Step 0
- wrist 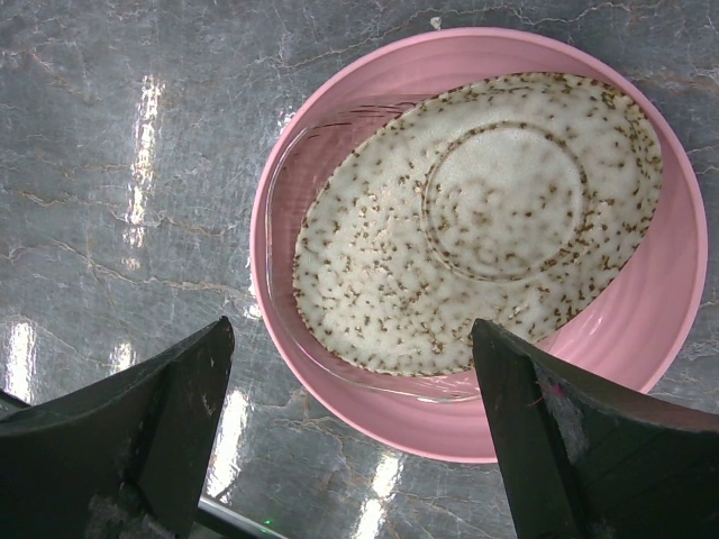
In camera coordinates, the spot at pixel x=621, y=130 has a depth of 0.16 meters.
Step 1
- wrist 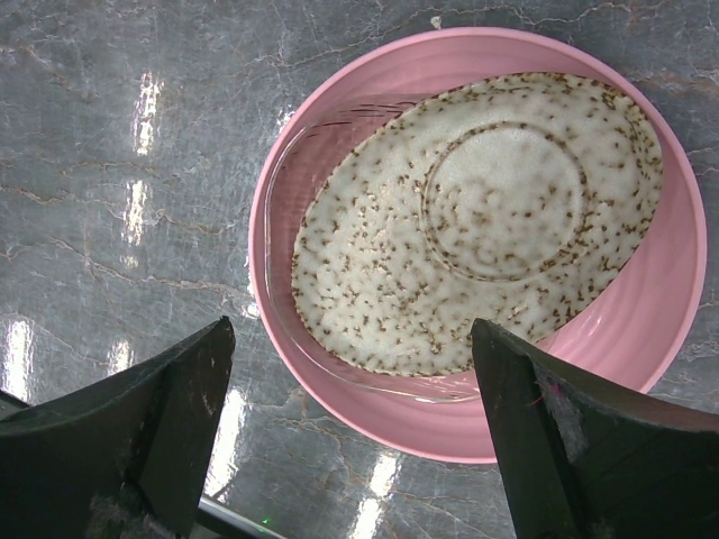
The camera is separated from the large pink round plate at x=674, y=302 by 0.18 meters.
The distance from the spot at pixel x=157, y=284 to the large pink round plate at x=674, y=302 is 0.28 meters.
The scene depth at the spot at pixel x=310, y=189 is 0.22 meters.
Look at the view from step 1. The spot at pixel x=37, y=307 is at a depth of 0.31 meters.
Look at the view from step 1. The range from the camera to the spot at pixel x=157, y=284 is 0.28 meters.
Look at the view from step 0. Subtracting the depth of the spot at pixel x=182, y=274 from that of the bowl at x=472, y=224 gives -0.08 meters.
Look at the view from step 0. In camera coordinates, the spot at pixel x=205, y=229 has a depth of 0.26 meters.
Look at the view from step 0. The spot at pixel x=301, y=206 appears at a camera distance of 0.22 meters.
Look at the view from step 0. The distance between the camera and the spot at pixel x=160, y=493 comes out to 0.09 meters.
